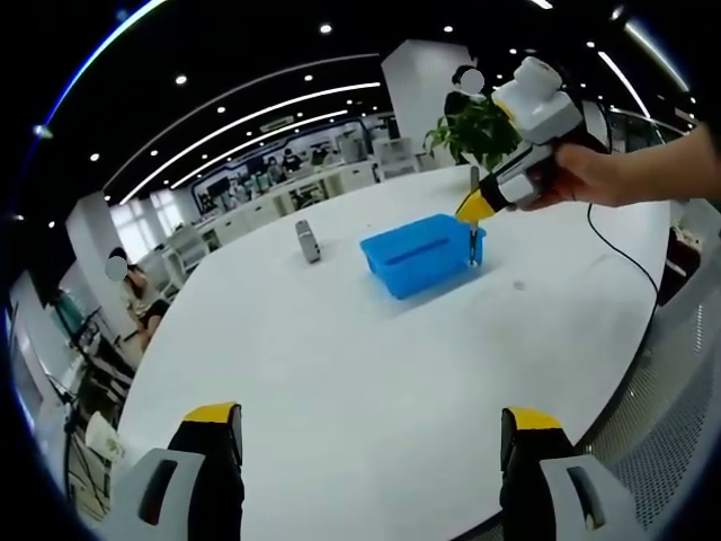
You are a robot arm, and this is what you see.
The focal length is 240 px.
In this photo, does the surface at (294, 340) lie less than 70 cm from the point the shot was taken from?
yep
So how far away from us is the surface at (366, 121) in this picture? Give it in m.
Somewhere near 4.473 m.
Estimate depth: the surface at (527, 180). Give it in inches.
6.4 in or so.
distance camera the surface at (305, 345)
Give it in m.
The surface at (305, 345) sits about 0.294 m away.
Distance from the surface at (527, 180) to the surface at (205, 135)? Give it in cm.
About 549.6 cm.
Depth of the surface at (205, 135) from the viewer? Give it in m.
That's 3.102 m.
